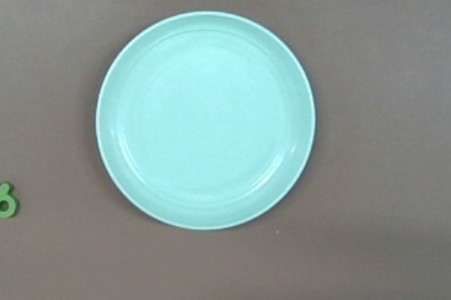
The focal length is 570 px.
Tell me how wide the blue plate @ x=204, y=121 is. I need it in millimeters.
198
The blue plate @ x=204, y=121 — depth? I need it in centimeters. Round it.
54
